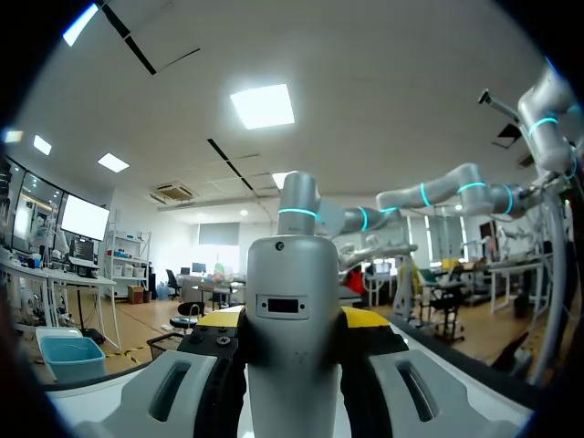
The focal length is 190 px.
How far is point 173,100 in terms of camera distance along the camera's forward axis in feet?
4.81

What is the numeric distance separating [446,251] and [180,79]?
19.195 ft

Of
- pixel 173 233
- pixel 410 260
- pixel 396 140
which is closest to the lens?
pixel 410 260

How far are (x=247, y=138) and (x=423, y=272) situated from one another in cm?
292.7

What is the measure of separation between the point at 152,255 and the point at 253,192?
3363 mm

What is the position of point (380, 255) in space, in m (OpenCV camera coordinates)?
(0.801, 0.283, 1.723)

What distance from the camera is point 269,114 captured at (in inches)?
73.39

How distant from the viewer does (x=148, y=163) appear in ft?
8.22

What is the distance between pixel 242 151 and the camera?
2598 millimetres

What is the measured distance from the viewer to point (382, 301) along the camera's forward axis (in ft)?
13.31

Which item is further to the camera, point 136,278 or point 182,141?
point 136,278

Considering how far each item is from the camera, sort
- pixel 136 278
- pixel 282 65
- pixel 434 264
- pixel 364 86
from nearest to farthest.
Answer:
pixel 282 65 < pixel 364 86 < pixel 136 278 < pixel 434 264

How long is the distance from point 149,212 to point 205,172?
2722mm

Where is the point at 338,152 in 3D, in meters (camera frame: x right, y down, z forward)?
(0.620, -1.088, 2.705)

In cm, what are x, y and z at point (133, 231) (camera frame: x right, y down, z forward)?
(-410.9, 14.5, 359.5)

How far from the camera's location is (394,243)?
2.00 m

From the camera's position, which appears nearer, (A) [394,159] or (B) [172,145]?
(B) [172,145]

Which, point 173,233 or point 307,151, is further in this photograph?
point 173,233

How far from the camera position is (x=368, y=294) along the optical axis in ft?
13.57

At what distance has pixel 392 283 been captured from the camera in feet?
12.65

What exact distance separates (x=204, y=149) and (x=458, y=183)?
2892 millimetres

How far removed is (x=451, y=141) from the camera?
201.5 centimetres

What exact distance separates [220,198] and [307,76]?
350.2 centimetres
